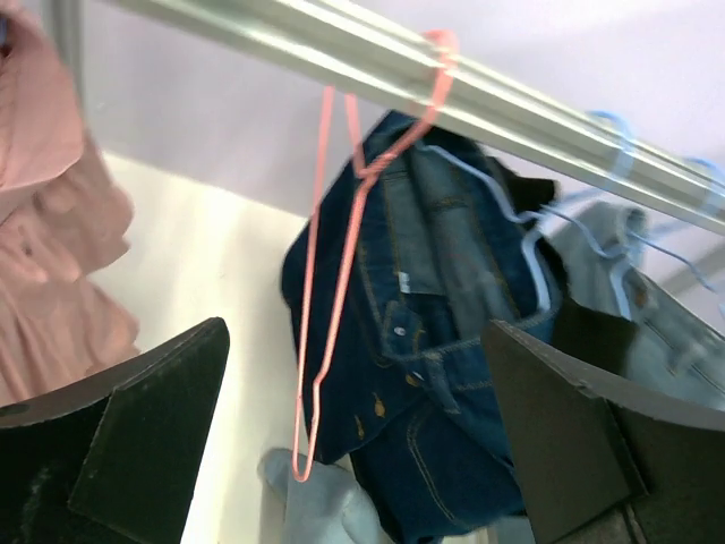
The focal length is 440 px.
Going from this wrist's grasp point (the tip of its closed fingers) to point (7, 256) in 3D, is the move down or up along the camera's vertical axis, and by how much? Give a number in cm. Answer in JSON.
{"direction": "up", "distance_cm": 2.9}

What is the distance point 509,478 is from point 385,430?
0.167 meters

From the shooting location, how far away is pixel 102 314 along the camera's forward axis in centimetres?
34.0

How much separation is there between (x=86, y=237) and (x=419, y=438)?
349 mm

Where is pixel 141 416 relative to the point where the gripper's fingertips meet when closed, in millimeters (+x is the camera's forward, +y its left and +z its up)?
(-57, 45, -10)

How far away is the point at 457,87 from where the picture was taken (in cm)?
22.4

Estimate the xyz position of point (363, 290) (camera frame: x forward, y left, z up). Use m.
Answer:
(0.434, 0.001, -0.014)

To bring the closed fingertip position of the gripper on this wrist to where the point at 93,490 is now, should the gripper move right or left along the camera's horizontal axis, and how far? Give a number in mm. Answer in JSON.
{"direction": "left", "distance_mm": 45}

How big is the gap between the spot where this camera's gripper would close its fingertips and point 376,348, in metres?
0.284

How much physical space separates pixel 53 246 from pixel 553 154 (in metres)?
0.308

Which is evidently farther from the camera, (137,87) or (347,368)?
(137,87)

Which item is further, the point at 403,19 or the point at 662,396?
the point at 403,19

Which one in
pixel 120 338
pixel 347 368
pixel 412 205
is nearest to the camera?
pixel 120 338

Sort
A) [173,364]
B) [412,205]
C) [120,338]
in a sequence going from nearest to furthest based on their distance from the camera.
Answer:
[173,364] → [120,338] → [412,205]

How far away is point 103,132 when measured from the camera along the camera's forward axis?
704 mm

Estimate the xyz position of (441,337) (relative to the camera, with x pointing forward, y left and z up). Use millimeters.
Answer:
(407, -71, -56)

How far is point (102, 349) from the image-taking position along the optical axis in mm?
349

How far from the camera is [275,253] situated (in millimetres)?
763

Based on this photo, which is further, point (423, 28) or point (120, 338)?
point (423, 28)

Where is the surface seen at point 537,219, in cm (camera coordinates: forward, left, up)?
(35.4, -13.9, 4.6)

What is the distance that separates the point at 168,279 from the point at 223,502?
319 mm

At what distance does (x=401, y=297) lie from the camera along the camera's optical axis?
1.387ft

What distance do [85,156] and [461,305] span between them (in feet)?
1.169

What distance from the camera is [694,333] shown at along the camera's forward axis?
1.448 feet

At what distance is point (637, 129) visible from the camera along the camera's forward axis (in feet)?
2.170

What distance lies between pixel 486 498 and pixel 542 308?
172mm

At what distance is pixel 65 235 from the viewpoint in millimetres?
324
